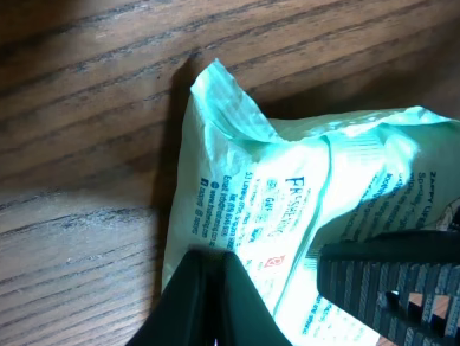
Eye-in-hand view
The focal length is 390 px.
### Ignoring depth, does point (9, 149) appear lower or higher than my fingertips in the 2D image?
higher

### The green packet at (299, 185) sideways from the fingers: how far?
right 0.021 metres

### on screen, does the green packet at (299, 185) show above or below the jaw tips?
above

